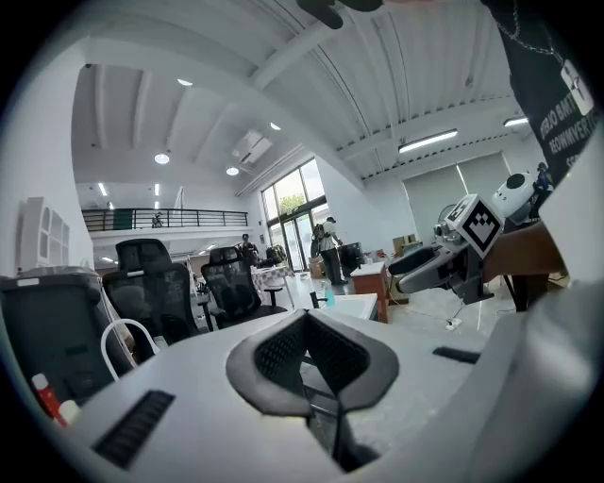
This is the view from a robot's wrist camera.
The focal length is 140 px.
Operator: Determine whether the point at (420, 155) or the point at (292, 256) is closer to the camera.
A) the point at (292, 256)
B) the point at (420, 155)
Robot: B)
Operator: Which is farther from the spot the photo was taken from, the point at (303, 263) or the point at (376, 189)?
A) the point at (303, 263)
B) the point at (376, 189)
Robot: A)
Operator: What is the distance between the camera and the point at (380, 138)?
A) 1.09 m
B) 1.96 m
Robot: B)
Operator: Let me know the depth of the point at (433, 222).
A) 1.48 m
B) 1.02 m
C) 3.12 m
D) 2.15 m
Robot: C)
